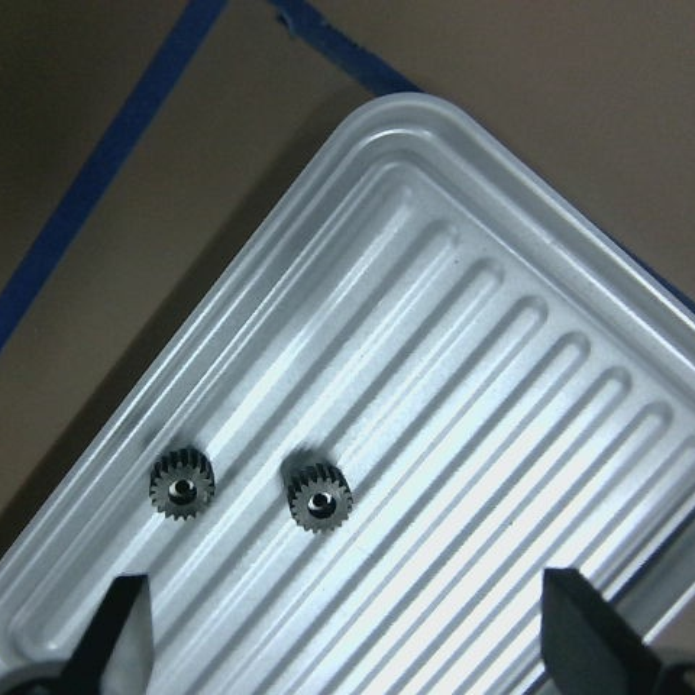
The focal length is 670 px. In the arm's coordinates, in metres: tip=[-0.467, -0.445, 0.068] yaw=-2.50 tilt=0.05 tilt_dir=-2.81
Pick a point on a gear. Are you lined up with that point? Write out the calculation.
Gear: at (181, 488)
Spot straight below the gripper: (318, 495)
Offset right in the picture: about -0.045 m
Offset up in the picture: about 0.003 m
Picture right, in the arm's axes = (cos(yaw), sin(yaw)) = (cos(-2.50), sin(-2.50)) = (-0.801, -0.598)
Picture up, in the arm's axes = (-sin(yaw), cos(yaw)) = (0.598, -0.801)
Move = offset right * picture right + offset up * picture up = -0.045 * (-0.801, -0.598) + 0.003 * (0.598, -0.801) = (0.038, 0.025) m
Target = tip + move = (-0.467, -0.445) + (0.038, 0.025) = (-0.429, -0.420) m
Distance to move = sqrt(0.038^2 + 0.025^2) = 0.045 m
Lined up (within 0.02 m)? 0.045 >= 0.02, so no
